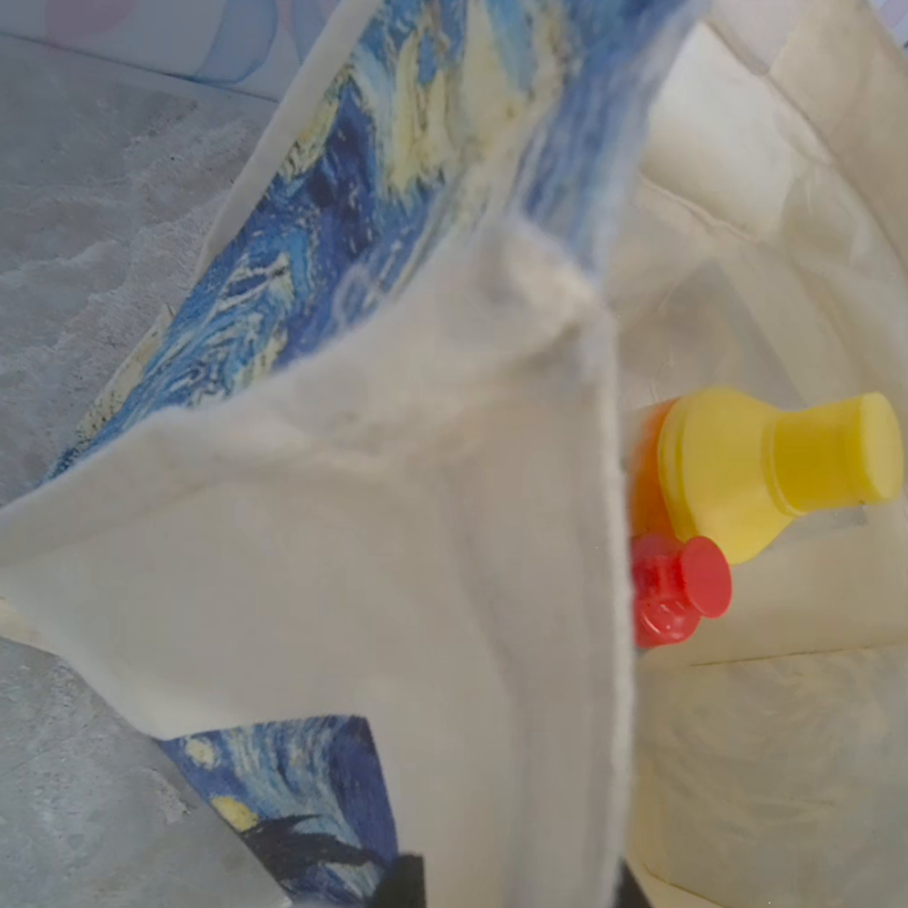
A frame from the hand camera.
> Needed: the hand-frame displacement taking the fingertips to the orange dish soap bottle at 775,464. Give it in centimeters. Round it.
Right 7 cm, up 3 cm, forward 9 cm.
